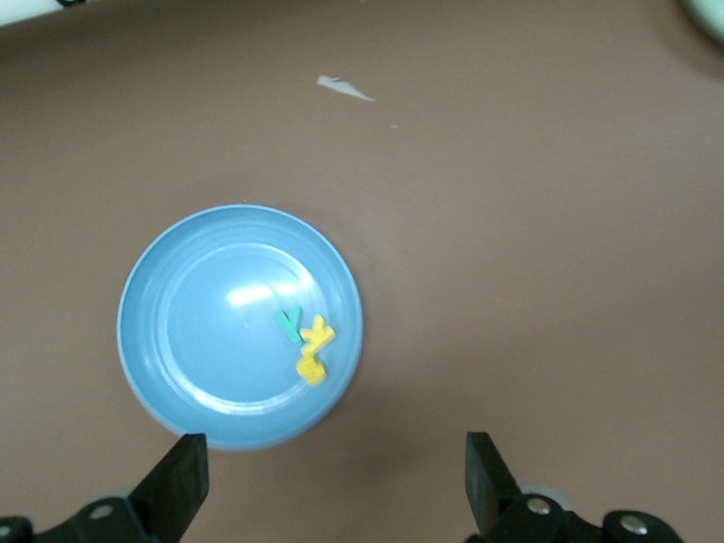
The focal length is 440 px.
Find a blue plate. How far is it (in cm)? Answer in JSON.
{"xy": [209, 356], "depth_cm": 37.0}
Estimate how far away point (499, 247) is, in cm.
39.3
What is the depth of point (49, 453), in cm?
36.8
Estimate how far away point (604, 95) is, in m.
0.408
